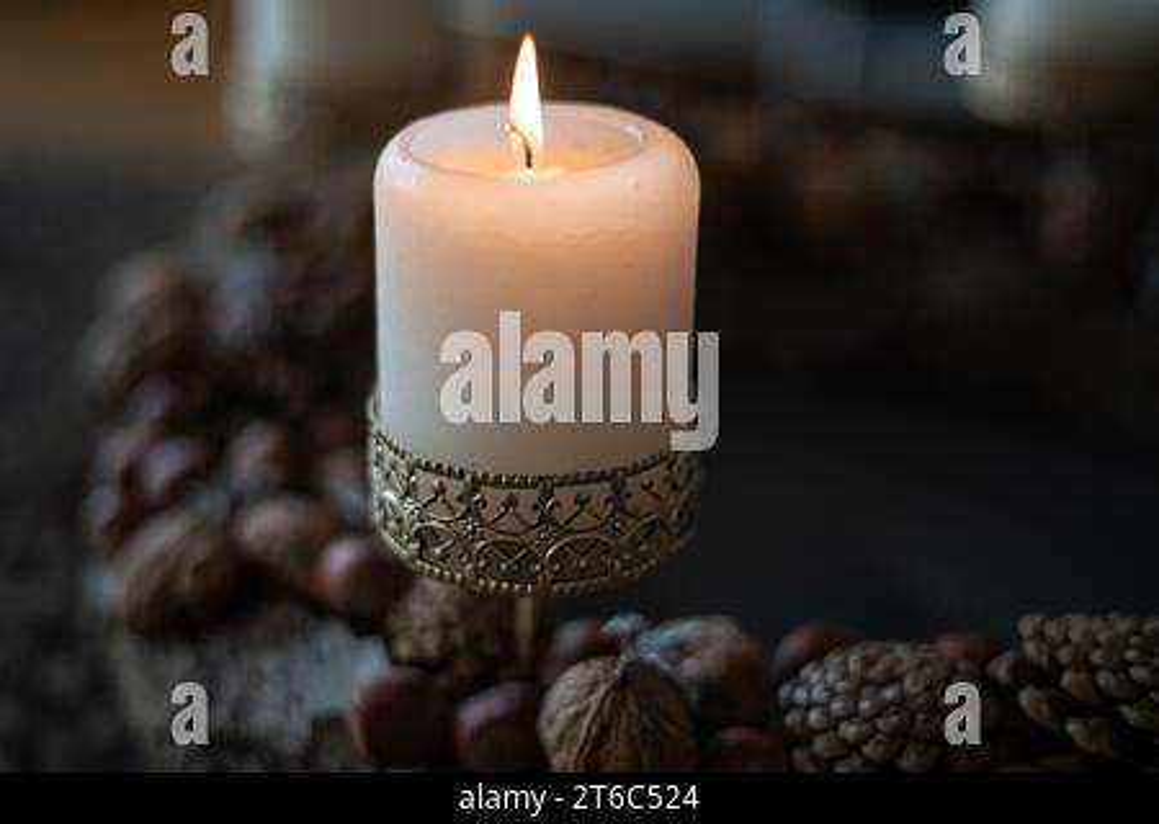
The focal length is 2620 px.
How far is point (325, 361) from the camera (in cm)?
69.1
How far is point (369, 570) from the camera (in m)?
0.587
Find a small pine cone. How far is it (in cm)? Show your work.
Pixel: (874, 709)
Edges: (786, 727), (979, 686)
Span in the image = sqrt((979 - 786)^2 + (727 - 686)^2) = 197 px
Real span ≈ 4.0 cm
Distance from the camera = focal length * real span / span in the image = 2620 * 4.0 / 197 = 53.2 cm
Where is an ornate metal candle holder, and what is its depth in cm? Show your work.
Pixel: (529, 518)
Edges: (372, 513), (691, 529)
Span in the image = sqrt((691 - 372)^2 + (529 - 513)^2) = 319 px
Real span ≈ 6.4 cm
Distance from the camera = focal length * real span / span in the image = 2620 * 6.4 / 319 = 52.6 cm
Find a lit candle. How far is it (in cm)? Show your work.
Pixel: (529, 256)
Edges: (446, 462), (591, 106)
Span in the image = sqrt((591 - 446)^2 + (462 - 106)^2) = 384 px
Real span ≈ 7.6 cm
Distance from the camera = focal length * real span / span in the image = 2620 * 7.6 / 384 = 51.9 cm
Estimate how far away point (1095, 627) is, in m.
0.521
